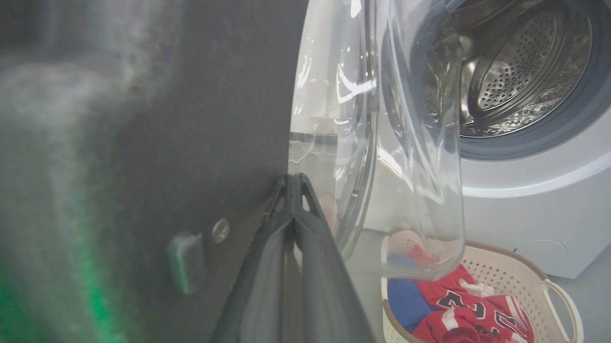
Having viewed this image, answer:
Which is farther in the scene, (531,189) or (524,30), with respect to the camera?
(531,189)

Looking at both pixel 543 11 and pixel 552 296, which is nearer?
pixel 543 11

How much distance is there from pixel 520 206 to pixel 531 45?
0.317 m

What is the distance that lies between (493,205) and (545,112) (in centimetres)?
20.7

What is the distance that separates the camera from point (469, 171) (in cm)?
49.6

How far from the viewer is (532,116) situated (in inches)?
16.99

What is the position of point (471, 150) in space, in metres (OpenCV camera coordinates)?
(0.340, -0.043, 0.474)

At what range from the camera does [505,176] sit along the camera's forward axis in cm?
47.8

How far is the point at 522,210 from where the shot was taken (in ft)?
1.593

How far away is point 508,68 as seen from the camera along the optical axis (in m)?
0.409

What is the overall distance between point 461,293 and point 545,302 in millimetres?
139

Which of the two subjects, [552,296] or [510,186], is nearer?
[552,296]

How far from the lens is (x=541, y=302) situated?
416mm

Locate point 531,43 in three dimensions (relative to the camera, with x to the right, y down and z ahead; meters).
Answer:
(0.386, -0.218, 0.373)

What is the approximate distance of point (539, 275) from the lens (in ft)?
1.422

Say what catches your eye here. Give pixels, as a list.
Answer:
- glass bowl [382, 143]

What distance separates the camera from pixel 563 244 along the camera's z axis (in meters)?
0.500

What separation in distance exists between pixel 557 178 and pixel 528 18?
0.307 metres
